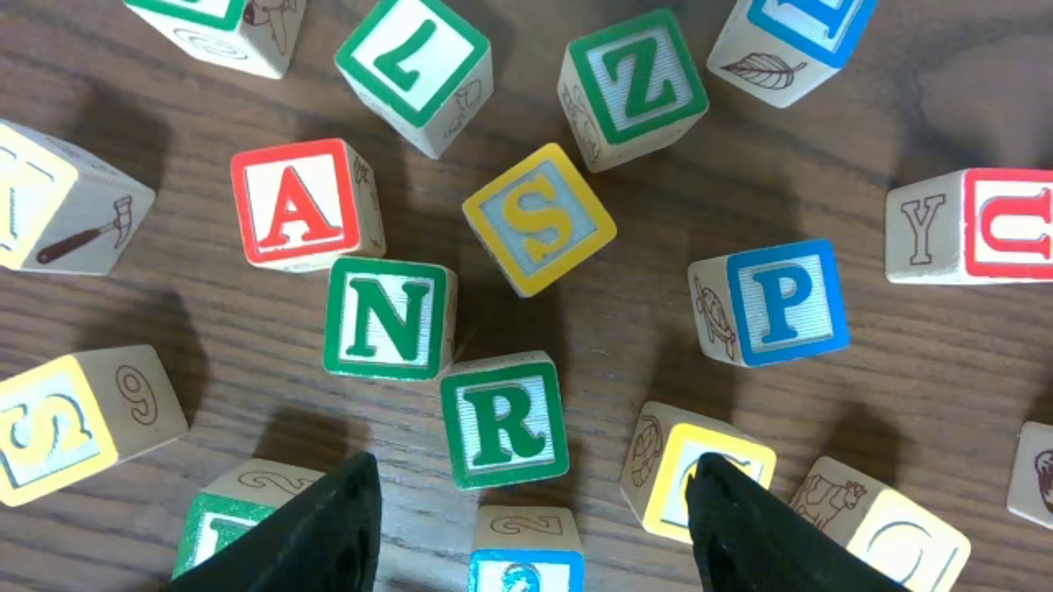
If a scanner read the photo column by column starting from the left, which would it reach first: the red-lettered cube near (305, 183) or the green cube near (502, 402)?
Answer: The red-lettered cube
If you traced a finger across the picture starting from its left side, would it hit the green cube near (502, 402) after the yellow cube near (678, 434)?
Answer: No
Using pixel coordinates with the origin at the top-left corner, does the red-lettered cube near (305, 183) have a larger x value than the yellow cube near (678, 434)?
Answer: No
